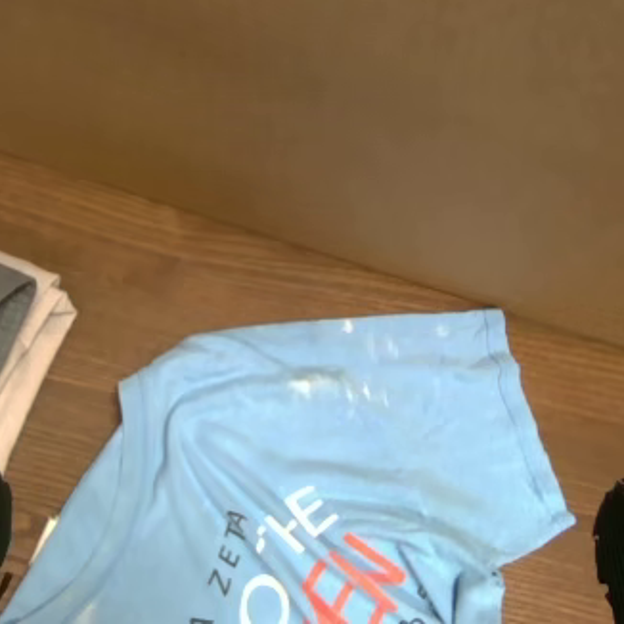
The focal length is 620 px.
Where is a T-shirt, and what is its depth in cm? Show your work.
Pixel: (320, 489)
Edge pixels: (92, 467), (550, 467)
Size in the image = 550 - 92 = 458 px
Actual size: about 35.0 cm
Distance from the camera = focal length * actual size / size in the image = 620 * 35.0 / 458 = 47.4 cm
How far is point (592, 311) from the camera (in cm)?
52.8
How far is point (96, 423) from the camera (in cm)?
42.6
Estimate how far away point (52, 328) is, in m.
0.43
